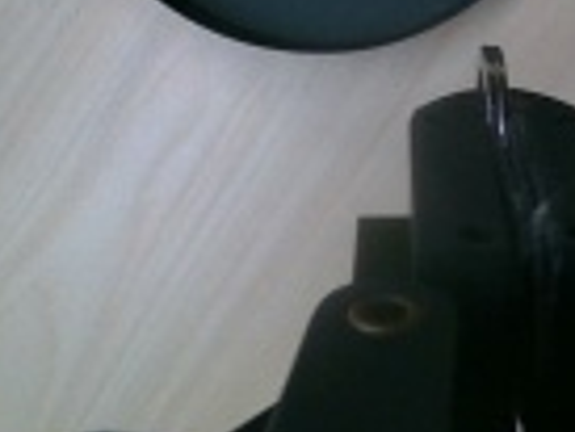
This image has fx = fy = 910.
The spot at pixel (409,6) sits 27 cm from the camera.
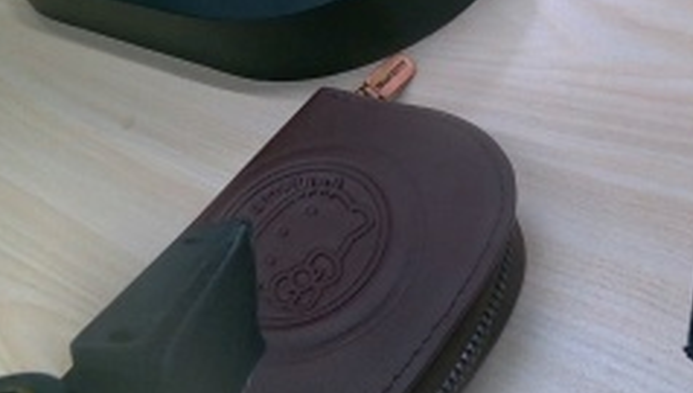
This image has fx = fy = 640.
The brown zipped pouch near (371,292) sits 14 cm from the camera.
